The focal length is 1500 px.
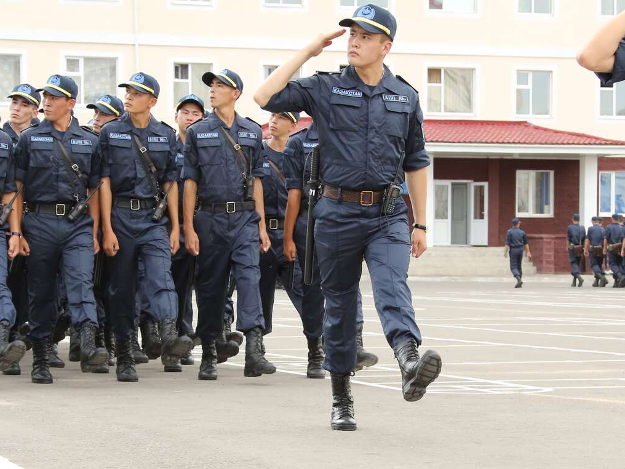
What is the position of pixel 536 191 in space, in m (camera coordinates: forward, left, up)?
(51.19, -7.67, 1.49)

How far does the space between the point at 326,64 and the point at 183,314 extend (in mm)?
32957

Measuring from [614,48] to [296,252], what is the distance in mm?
6539

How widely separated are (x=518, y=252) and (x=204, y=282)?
32546 mm

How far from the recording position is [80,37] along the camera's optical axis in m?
46.5

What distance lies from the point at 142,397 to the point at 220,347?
1910 millimetres

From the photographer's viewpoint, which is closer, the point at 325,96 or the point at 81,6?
the point at 325,96

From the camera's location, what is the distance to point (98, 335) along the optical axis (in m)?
13.4

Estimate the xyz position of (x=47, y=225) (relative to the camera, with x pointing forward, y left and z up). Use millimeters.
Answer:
(11609, 2047, 67)

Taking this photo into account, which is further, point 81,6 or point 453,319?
point 81,6

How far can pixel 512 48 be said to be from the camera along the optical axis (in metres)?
49.5

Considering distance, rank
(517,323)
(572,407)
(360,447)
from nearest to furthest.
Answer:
(360,447) < (572,407) < (517,323)

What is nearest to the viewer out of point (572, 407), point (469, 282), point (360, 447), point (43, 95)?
point (360, 447)

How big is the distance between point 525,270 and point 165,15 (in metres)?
14.1

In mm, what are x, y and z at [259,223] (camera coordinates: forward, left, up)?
(11743, 411, 84)

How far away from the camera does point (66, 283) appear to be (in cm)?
1167

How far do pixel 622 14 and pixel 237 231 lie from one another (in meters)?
6.18

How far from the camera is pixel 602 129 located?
50.4 metres

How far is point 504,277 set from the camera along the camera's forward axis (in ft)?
153

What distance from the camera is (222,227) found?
11.5m

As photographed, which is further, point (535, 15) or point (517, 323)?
point (535, 15)

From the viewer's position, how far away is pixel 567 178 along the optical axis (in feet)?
166

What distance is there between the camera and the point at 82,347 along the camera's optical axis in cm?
1184
